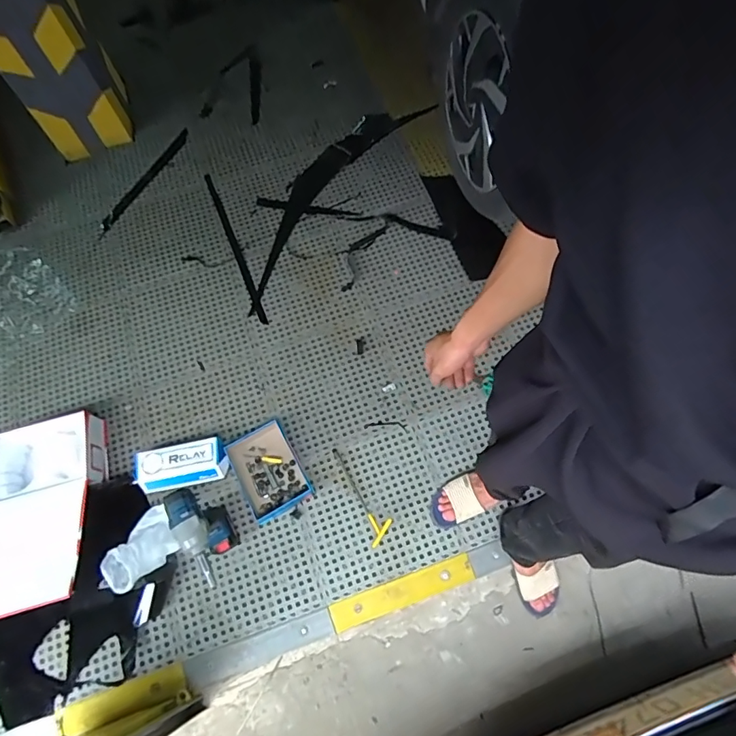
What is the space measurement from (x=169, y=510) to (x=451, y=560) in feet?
2.376

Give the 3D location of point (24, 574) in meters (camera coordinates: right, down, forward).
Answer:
(-0.838, 0.504, 1.159)

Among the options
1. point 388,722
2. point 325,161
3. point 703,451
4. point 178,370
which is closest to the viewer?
point 703,451

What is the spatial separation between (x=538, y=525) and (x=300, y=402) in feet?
2.529

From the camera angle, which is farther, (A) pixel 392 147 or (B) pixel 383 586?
(A) pixel 392 147

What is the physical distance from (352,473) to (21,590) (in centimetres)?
84.4

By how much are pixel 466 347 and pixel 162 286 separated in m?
1.336

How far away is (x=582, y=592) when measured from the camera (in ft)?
4.110

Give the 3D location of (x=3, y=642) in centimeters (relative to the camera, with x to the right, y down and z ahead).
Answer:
(-93.9, 70.6, 122.2)

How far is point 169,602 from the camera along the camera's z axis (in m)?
1.254

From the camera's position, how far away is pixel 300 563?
1277mm

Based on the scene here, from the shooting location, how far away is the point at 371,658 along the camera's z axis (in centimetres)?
121.3

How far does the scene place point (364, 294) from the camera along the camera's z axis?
160.4cm

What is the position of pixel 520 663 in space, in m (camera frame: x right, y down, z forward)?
(0.390, 0.758, 1.218)

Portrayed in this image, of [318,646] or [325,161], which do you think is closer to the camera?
[318,646]

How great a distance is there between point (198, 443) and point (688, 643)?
1388 mm

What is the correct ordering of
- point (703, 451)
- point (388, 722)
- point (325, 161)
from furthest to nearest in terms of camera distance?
point (325, 161) > point (388, 722) > point (703, 451)

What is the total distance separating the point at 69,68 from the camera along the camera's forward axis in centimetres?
170.8

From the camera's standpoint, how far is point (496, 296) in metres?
0.567

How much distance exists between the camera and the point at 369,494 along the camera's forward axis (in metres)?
1.343

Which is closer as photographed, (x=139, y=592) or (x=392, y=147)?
(x=139, y=592)

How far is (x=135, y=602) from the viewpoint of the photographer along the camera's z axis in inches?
49.95

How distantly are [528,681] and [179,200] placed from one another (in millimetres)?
1919
